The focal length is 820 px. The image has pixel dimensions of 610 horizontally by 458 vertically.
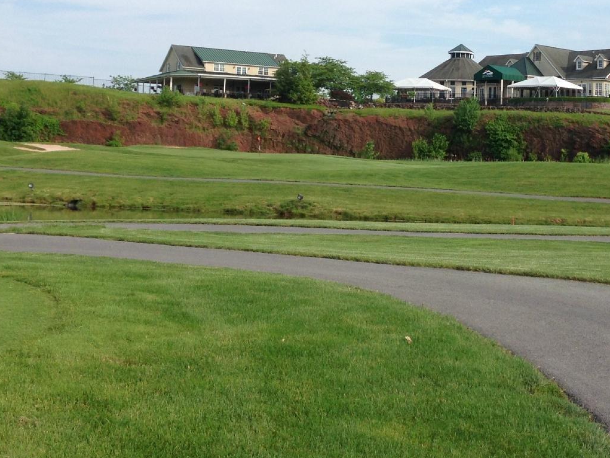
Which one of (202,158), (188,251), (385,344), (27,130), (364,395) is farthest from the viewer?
(27,130)

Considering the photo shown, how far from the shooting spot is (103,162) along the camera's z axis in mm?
49794

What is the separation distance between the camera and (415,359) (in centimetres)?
850

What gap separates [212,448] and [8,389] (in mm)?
2011

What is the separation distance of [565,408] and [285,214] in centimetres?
2936

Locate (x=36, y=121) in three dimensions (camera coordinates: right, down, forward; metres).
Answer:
(-21.23, -8.72, 68.46)

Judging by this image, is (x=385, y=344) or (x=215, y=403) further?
(x=385, y=344)

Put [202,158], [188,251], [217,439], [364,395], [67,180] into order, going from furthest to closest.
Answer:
[202,158] > [67,180] > [188,251] > [364,395] > [217,439]

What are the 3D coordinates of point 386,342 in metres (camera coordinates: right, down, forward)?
(0.91, 1.25, 9.16)

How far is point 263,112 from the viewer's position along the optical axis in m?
76.6

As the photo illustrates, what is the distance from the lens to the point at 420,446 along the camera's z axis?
6.02 meters

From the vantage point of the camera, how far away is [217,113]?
74763 millimetres

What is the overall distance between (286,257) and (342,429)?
42.9ft

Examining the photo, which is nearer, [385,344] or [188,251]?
[385,344]

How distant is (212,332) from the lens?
9.48 metres

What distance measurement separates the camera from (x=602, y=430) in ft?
21.8

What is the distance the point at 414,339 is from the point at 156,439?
13.2ft

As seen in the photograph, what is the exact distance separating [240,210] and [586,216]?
1527cm

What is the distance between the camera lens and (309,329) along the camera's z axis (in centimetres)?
968

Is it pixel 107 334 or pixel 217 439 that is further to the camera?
pixel 107 334

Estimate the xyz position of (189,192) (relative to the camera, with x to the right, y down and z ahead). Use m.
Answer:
(-5.52, -1.84, 40.81)

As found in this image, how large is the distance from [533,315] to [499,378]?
3813 mm

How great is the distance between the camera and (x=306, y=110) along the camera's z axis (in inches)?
3027
